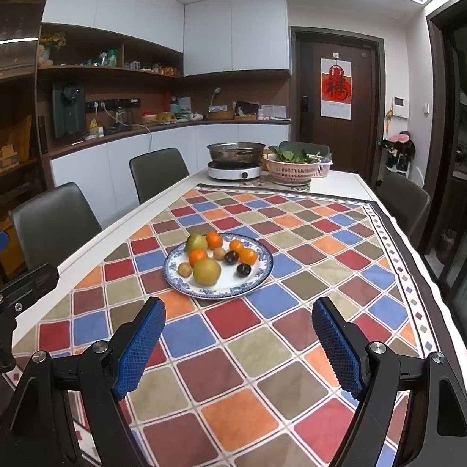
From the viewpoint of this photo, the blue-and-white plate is 412 mm away.
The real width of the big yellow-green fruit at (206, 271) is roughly 47 mm.
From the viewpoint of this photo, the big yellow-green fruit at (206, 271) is 395 mm away.
